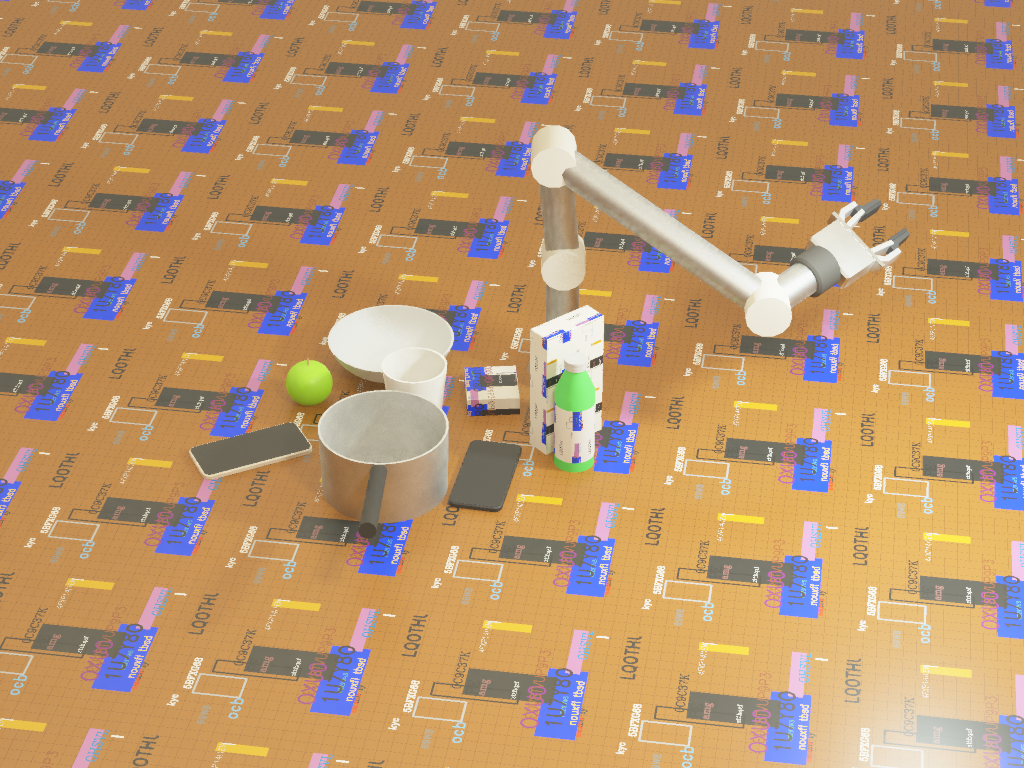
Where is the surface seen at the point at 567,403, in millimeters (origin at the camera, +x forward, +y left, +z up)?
(3061, -72, -25)

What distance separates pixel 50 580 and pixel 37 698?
0.730ft

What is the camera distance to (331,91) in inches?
159.82

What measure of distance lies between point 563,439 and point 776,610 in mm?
394

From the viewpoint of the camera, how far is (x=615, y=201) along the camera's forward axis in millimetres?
3069

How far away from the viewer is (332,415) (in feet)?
10.122

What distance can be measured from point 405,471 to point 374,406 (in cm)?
16.5

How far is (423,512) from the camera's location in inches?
119.67

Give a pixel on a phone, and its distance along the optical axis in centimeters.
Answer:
(250, 450), 314.7 centimeters

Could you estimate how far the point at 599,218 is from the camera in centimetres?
368.9

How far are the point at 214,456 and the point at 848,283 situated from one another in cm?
87.3

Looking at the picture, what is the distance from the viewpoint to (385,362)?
124.09 inches

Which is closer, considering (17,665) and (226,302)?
(17,665)

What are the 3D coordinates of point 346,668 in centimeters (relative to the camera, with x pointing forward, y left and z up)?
(278.7, 19.7, -33.8)

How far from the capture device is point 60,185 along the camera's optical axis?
3779mm

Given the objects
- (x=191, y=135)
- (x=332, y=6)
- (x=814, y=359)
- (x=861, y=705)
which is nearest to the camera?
(x=861, y=705)

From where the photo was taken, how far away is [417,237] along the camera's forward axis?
3639 millimetres
